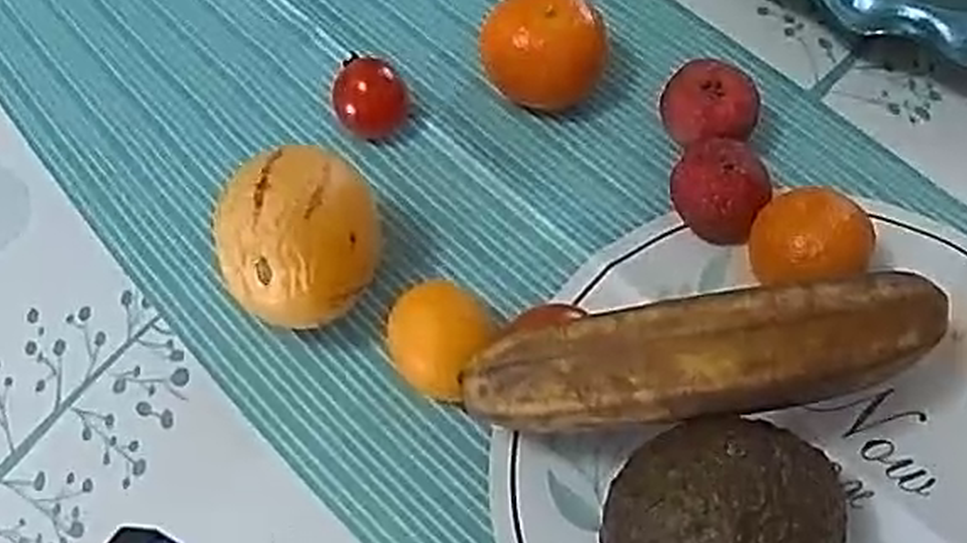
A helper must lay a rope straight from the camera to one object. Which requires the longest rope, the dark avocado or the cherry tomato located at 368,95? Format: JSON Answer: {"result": "the cherry tomato"}
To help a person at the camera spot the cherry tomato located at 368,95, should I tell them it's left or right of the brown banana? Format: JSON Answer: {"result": "left"}
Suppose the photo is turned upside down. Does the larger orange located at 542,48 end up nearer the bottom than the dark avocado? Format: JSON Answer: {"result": "yes"}
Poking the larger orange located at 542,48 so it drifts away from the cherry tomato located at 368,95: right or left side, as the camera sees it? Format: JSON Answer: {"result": "left"}
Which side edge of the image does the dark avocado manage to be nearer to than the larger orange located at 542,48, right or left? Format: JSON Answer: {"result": "right"}
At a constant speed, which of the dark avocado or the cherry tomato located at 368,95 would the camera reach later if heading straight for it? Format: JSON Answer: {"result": "the cherry tomato"}
